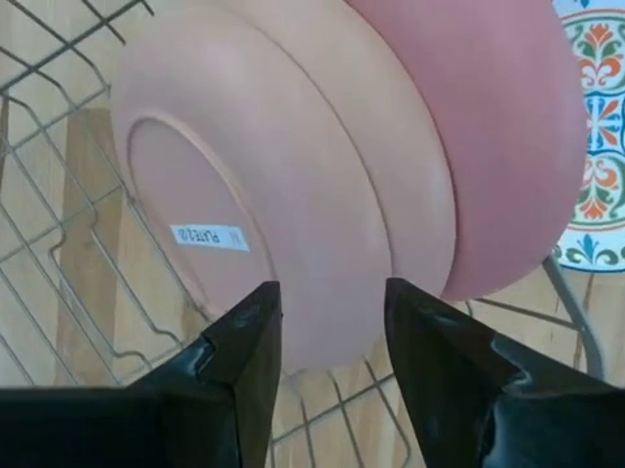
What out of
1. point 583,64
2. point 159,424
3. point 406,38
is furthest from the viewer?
point 583,64

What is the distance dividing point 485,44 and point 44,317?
32.3cm

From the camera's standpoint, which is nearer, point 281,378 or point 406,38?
point 406,38

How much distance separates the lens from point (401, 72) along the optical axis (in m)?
0.139

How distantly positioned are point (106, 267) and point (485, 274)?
25.3cm

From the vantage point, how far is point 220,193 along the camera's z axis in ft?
0.537

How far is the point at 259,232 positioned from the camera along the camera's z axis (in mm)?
159

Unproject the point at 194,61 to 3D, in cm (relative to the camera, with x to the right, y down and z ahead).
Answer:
(-4.2, -6.2, 14.9)

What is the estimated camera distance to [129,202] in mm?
293

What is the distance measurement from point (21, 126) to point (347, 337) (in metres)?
0.277

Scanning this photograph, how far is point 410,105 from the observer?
5.48 inches

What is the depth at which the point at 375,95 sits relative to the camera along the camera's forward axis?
0.455 ft

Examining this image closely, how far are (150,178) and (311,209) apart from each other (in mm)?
92

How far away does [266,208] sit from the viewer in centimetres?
15.2

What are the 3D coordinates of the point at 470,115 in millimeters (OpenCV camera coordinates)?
(50, -38, 137)

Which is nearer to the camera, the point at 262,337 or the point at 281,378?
the point at 262,337

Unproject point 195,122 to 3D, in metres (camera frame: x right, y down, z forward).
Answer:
(-0.043, -0.041, 0.155)

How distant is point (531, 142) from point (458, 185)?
2.5 centimetres

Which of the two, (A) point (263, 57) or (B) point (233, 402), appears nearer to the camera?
(B) point (233, 402)

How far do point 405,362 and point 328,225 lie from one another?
0.217ft

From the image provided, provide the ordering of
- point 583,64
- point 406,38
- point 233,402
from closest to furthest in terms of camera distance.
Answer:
point 233,402
point 406,38
point 583,64

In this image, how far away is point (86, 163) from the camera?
0.955 ft

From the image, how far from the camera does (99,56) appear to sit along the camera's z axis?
0.939 ft
